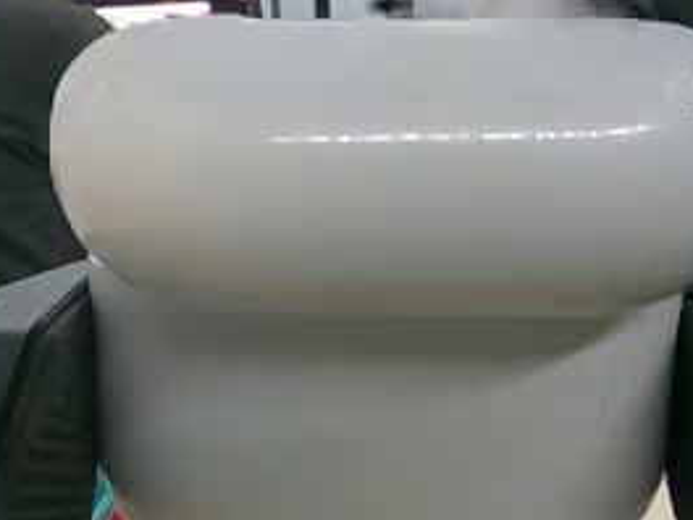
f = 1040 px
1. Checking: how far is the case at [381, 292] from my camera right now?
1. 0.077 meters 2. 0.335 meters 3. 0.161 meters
1
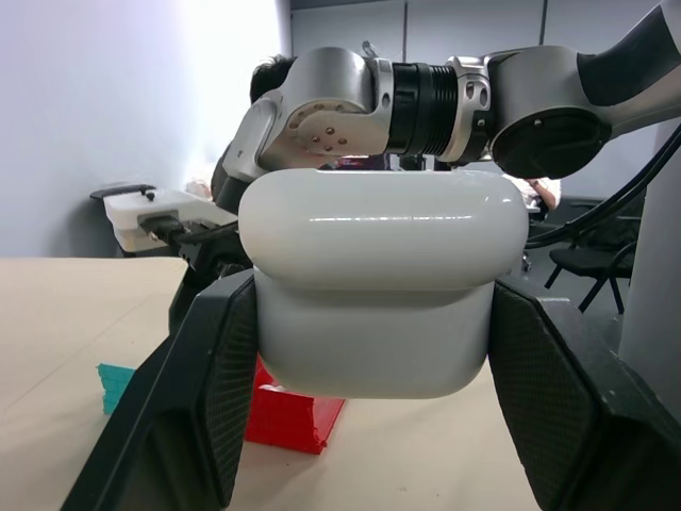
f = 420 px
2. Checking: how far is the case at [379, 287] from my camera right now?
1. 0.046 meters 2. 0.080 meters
2
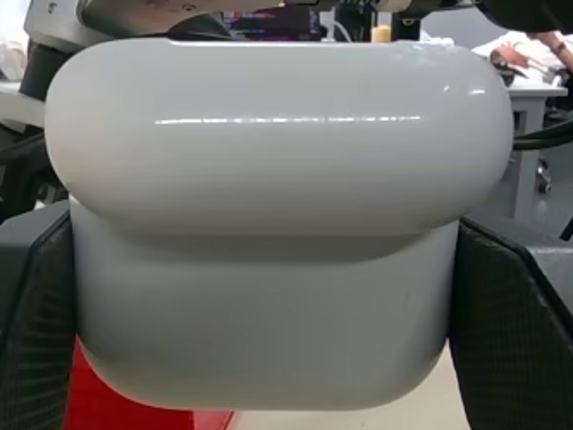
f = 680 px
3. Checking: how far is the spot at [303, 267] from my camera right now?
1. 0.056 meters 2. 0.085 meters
2
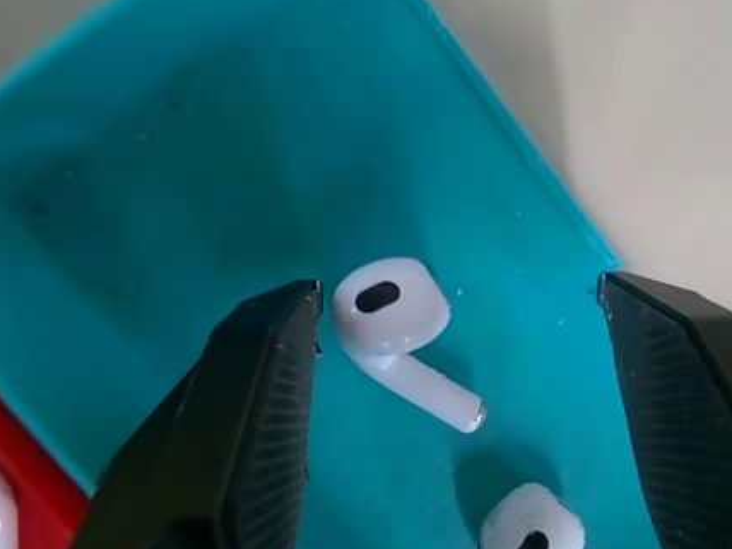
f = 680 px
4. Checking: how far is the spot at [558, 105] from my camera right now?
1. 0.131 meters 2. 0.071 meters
1
